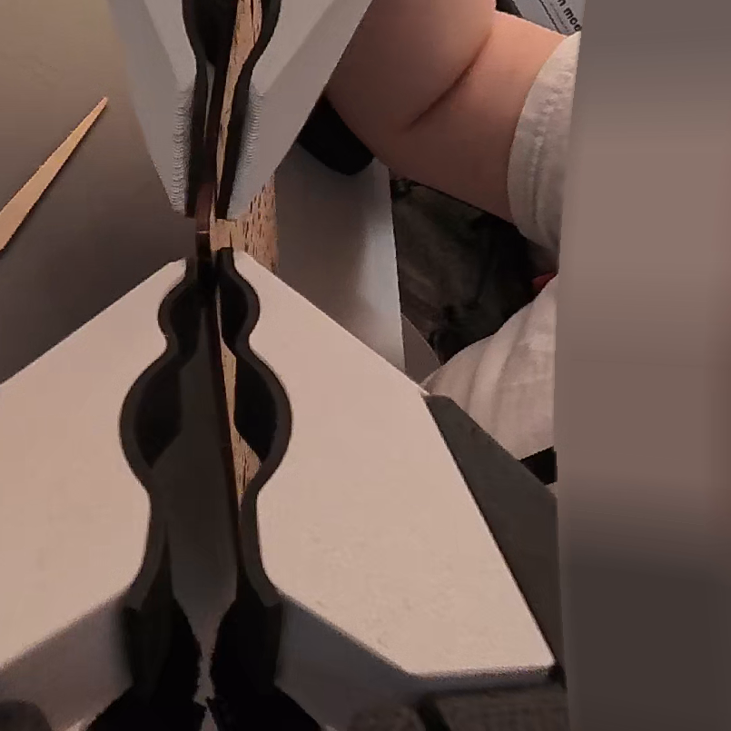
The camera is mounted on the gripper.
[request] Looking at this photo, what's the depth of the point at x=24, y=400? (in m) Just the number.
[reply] 0.089
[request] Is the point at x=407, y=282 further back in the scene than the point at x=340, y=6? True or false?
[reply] true
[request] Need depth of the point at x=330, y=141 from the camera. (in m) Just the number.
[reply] 0.435
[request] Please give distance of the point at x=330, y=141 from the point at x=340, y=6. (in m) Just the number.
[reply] 0.314
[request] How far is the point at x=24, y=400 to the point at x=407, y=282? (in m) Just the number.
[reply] 1.910
